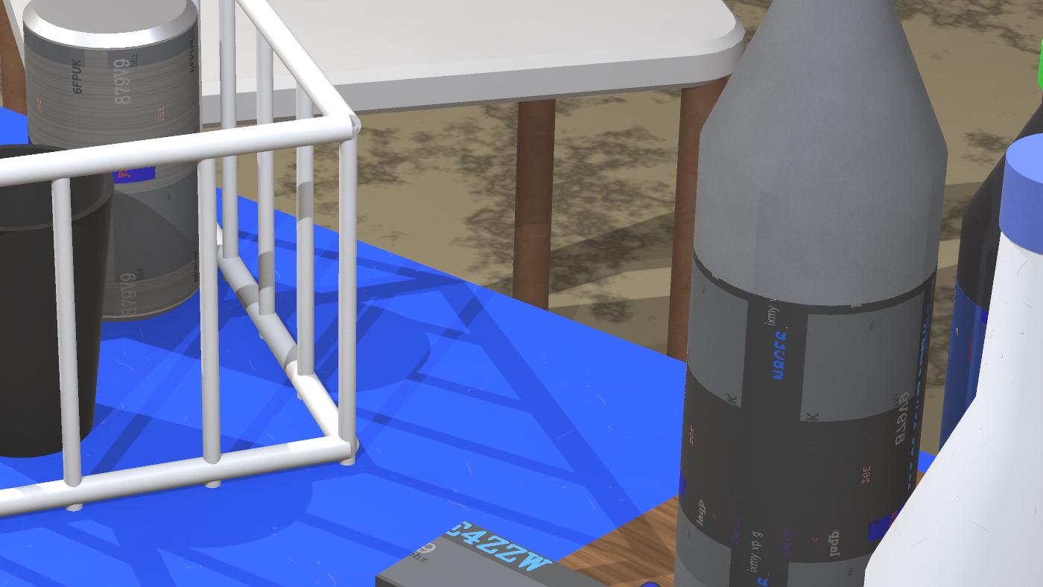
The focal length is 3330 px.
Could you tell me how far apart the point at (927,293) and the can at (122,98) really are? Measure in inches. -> 14.2 in
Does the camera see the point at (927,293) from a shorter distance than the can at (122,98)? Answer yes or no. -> Yes
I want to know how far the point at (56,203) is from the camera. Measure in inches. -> 43.9 in
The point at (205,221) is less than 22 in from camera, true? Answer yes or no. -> No
